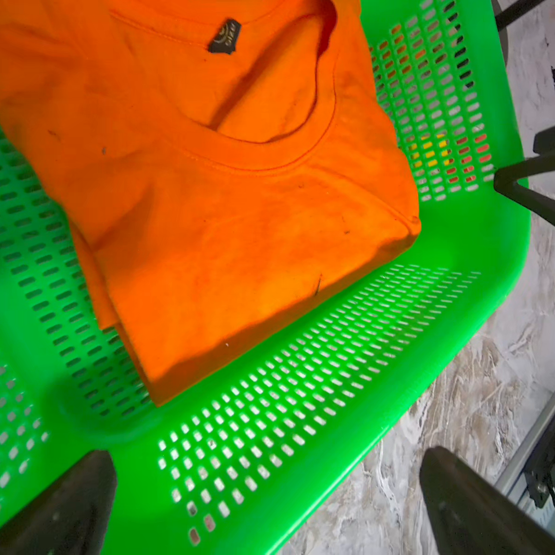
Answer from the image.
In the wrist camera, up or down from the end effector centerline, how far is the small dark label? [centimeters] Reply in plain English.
Approximately 12.8 cm up.
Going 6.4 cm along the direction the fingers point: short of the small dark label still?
yes
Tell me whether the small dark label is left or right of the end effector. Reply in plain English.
Left for the small dark label.
